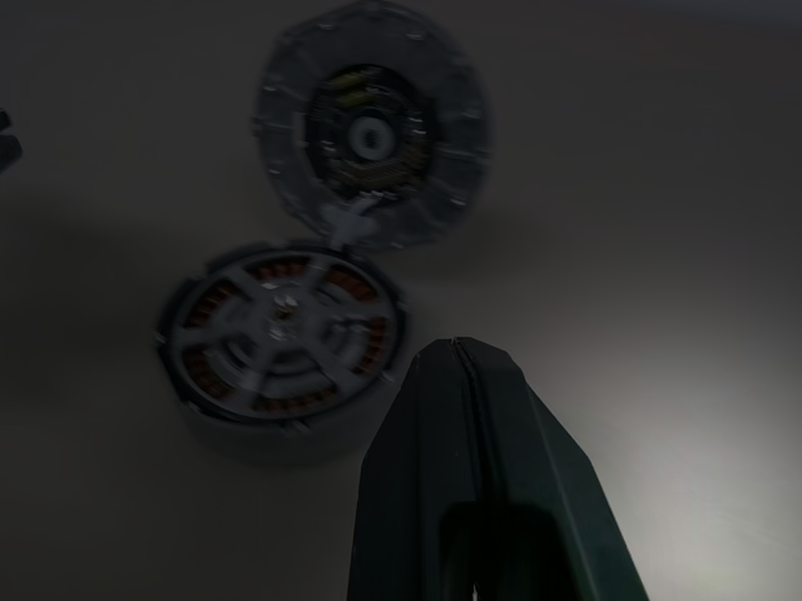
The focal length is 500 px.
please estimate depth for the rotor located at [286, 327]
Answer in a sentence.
Relative to the camera, the rotor located at [286, 327] sits at a depth of 192 mm.
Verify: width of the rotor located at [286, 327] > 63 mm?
Yes
